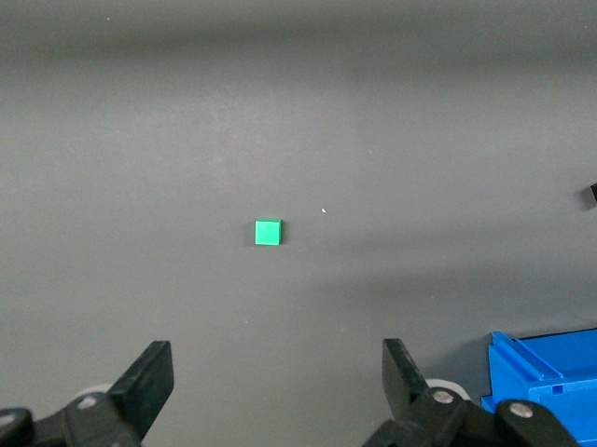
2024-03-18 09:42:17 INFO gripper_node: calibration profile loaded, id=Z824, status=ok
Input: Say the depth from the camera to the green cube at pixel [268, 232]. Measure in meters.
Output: The camera depth at the green cube at pixel [268, 232] is 0.553 m.
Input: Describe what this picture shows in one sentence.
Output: A robot gripper's two black fingers reach in from the bottom edge over a plain grey surface with a small green cube near the middle and part of a blue plastic-looking object at the lower right.
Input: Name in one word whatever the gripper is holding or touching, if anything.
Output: Nothing
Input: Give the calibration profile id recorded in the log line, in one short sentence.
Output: The calibration profile id is Z824.
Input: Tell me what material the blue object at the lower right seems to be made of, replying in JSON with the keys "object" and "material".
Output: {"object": "blue object", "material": "plastic"}
